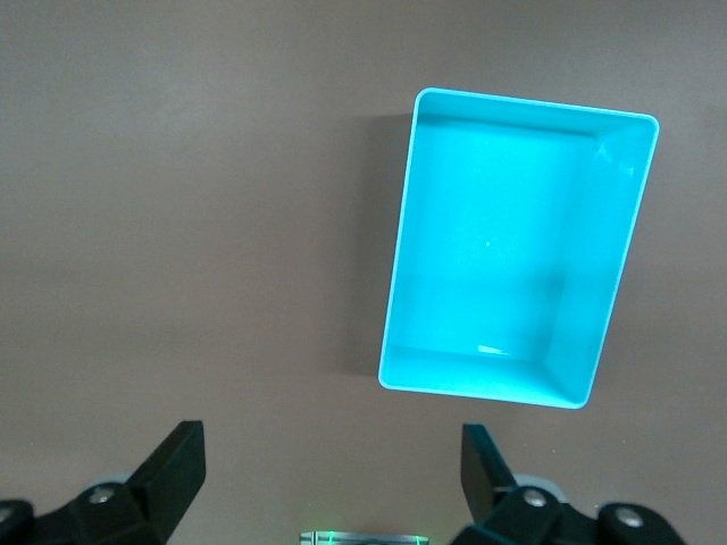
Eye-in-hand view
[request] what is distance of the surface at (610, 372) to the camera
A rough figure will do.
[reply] 591 millimeters
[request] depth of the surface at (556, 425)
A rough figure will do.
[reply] 610 millimeters
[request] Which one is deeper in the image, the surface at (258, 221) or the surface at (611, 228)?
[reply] the surface at (258, 221)
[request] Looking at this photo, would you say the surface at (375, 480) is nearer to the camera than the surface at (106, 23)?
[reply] nope
